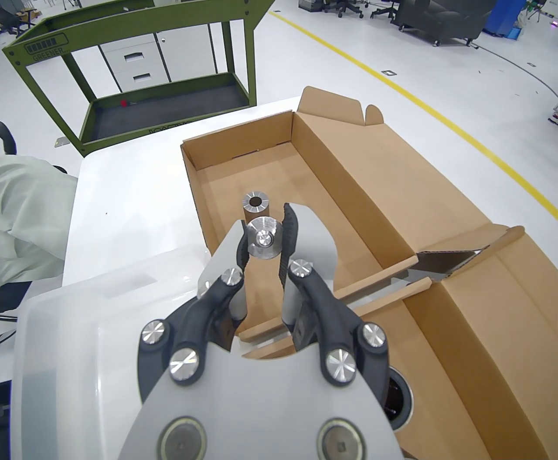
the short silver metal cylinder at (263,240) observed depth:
5.0 inches.
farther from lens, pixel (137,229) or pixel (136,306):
Pixel (137,229).
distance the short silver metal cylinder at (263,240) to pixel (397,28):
168.7 inches.
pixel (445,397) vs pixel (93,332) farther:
Pixel (93,332).
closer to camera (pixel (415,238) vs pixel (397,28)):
Pixel (415,238).
